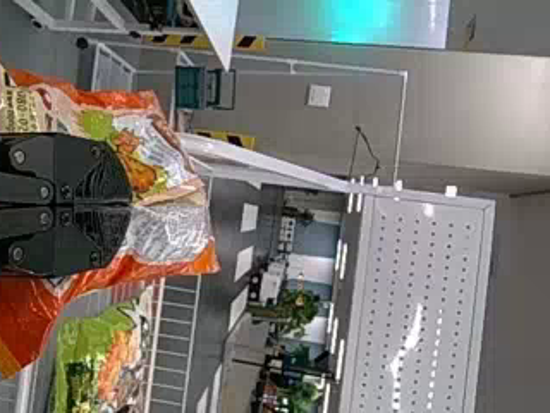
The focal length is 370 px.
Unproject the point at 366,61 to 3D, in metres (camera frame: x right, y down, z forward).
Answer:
(0.537, -0.854, 2.205)

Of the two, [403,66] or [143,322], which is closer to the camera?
[143,322]

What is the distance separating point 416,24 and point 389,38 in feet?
0.612

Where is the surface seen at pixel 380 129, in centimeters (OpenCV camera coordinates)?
(60.6, -44.1, 217.5)

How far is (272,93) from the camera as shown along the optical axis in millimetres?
2244

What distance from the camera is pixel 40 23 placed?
4.675 ft

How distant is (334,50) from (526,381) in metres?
2.369

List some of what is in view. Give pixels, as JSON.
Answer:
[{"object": "orange bag", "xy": [30, 312]}]

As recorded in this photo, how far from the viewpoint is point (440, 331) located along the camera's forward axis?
1.908ft

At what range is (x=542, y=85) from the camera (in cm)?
209.8

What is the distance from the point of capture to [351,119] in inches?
86.36

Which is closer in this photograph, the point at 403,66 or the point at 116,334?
the point at 116,334

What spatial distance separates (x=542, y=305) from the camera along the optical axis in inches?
92.21

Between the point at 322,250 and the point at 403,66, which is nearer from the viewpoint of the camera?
the point at 403,66

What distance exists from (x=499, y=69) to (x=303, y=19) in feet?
3.893

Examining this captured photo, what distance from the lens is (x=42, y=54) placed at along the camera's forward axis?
150.8cm

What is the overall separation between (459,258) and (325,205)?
1169.0 centimetres

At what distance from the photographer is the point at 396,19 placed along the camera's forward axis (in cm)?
234.6
